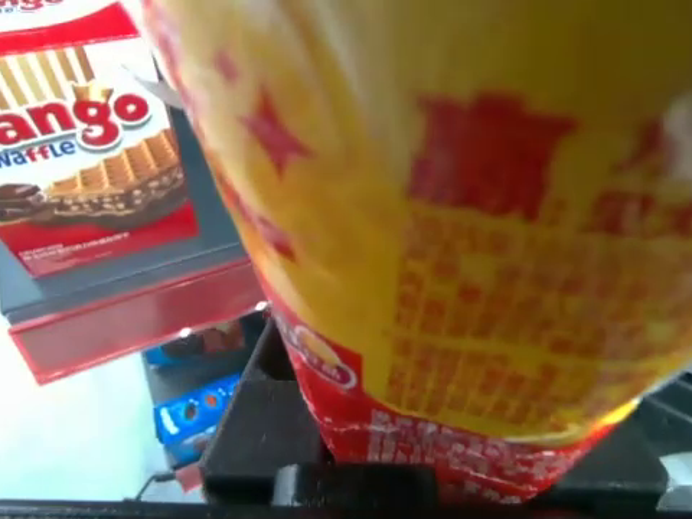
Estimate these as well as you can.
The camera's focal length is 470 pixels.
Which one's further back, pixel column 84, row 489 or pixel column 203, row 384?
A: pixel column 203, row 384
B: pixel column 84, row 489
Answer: B
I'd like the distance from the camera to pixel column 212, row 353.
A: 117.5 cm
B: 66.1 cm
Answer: B
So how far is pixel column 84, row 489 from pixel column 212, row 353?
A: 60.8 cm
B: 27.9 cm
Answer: A
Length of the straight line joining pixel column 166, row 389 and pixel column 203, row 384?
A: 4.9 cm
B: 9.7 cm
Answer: A
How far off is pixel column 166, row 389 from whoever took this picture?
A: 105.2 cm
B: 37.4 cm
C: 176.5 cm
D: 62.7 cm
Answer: D
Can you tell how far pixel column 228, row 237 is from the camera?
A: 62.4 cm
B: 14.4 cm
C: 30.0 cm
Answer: C
